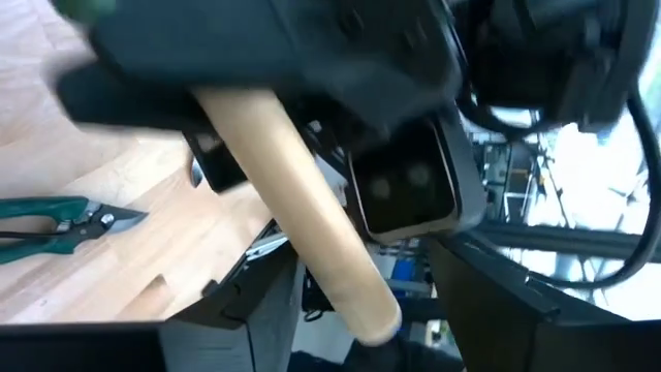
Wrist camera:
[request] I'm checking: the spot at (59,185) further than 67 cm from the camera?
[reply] No.
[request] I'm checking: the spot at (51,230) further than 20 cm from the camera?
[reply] Yes.
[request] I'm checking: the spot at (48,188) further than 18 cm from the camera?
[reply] Yes.
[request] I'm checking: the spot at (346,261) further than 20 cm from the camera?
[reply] No.
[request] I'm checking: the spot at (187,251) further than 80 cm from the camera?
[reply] No.
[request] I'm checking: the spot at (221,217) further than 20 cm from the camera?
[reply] Yes.
